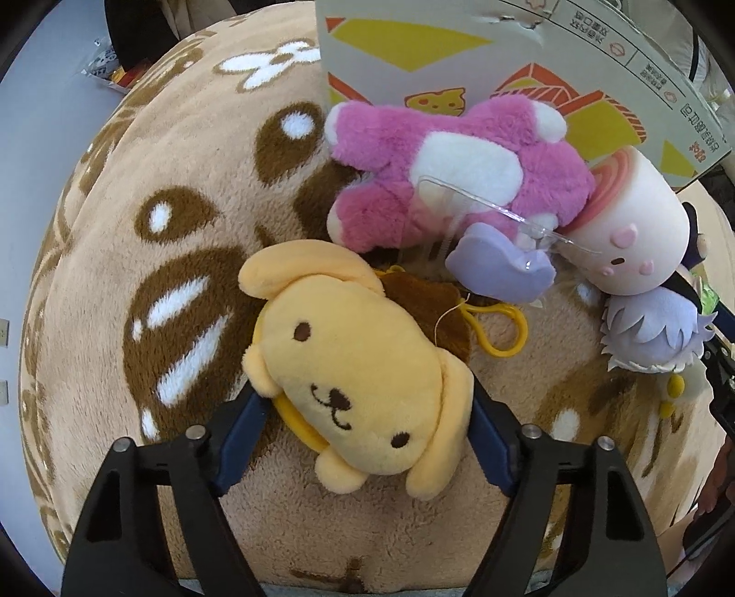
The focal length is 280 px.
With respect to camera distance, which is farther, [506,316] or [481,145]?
[506,316]

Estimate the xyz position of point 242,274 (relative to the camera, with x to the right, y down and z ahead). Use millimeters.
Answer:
(-45, -9, 98)

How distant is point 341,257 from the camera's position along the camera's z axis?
10.5cm

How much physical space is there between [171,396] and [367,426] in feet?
0.342

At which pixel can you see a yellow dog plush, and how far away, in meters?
(359, 367), 0.083 meters

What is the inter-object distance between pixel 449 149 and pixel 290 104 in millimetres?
106

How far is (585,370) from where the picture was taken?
4.68 inches

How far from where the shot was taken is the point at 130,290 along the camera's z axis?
120 mm

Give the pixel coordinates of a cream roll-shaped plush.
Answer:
(638, 229)

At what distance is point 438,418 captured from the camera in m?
0.085

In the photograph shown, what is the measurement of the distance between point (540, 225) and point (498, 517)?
0.148 m

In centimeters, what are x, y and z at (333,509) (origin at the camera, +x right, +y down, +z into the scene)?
(-1.4, 10.1, 10.8)

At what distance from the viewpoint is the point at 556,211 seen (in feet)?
0.290

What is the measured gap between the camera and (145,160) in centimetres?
13.5

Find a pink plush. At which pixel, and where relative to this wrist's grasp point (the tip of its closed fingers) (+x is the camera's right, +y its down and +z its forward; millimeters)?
(459,169), offset (34, -80, -42)

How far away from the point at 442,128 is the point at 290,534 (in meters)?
0.196

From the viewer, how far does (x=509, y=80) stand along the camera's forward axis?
79 millimetres

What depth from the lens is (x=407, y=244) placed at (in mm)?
112

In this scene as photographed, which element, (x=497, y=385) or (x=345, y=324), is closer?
(x=345, y=324)

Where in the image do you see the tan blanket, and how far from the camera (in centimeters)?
(193, 152), 13.0 centimeters
